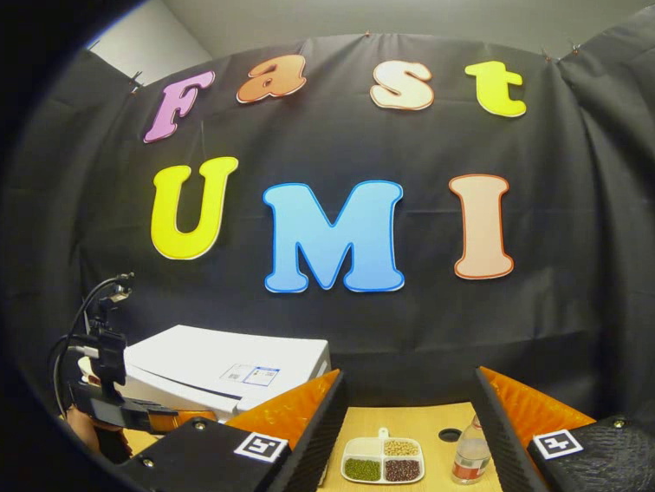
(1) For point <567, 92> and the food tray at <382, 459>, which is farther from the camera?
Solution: That's point <567, 92>.
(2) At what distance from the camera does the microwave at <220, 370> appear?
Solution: Roughly 0.424 meters from the viewpoint.
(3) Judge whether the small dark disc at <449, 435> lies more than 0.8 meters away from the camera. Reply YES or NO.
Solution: NO
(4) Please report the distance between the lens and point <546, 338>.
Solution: That's 0.514 meters.
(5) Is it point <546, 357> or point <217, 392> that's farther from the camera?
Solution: Point <546, 357> is more distant.
